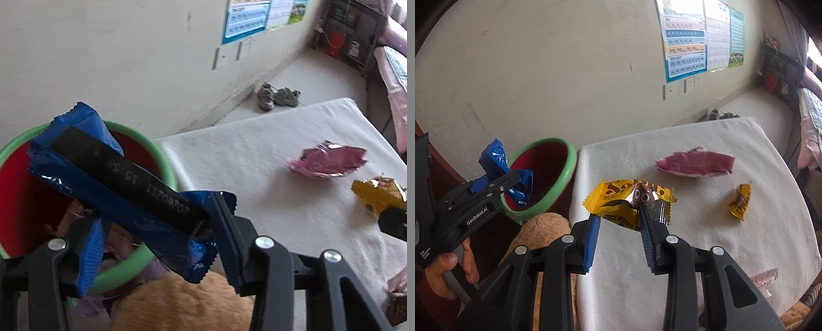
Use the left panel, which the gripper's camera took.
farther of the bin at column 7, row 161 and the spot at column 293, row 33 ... the spot at column 293, row 33
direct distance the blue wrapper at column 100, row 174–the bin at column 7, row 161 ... 10.3 in
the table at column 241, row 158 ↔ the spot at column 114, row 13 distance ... 14.1 in
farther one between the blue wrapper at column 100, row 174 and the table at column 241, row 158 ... the table
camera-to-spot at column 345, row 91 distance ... 65.0 in
